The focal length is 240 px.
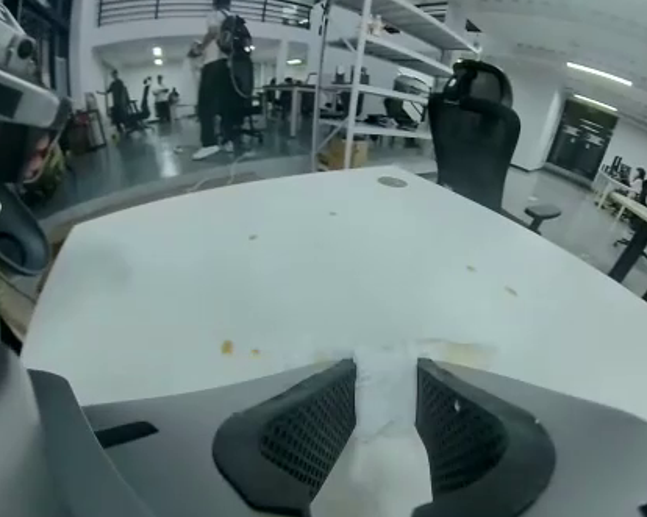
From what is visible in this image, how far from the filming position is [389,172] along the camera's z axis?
0.46m

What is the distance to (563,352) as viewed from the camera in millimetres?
121

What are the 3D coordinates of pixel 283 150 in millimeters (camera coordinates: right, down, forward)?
(-492, -1219, 2613)

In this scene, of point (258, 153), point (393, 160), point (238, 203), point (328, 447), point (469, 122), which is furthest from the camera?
point (393, 160)

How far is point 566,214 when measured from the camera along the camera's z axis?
2319 millimetres

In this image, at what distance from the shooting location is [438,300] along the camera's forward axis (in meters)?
0.18

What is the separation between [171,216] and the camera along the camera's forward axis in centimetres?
29.6

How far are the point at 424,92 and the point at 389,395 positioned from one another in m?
3.07

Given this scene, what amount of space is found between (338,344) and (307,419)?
8.0cm

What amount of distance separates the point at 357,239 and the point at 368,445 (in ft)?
0.63

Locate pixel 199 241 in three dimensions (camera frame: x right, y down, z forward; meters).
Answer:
(-0.133, -0.017, 0.250)

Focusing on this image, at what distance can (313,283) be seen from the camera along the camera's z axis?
0.20 m

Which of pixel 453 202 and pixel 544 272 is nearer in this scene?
pixel 544 272

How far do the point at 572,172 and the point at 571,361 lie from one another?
7.44m

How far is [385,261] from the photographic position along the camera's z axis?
0.22 metres

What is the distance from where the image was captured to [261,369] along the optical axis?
139 millimetres

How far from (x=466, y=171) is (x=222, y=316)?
0.93m

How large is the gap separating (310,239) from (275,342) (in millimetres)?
126

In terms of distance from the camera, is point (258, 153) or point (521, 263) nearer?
point (521, 263)

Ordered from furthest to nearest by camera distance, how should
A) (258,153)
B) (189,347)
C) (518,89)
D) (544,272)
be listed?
(518,89) > (258,153) > (544,272) > (189,347)

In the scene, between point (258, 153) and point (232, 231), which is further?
point (258, 153)

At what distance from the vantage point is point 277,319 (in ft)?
0.56

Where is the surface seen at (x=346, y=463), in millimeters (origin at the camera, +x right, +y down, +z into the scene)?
(6, 105, 101)
